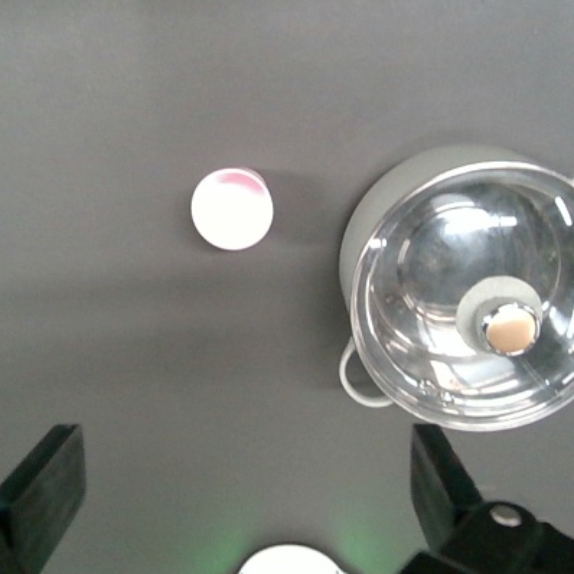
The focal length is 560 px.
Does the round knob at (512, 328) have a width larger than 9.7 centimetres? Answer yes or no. No.
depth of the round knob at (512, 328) 425 millimetres.
